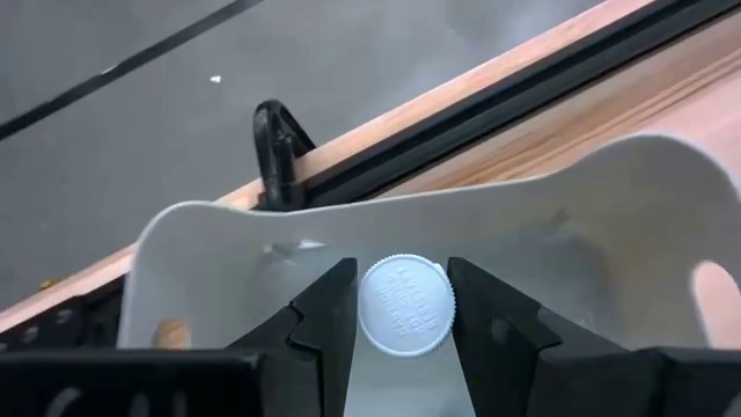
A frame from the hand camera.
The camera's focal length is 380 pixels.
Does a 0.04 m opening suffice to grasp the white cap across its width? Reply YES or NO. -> YES
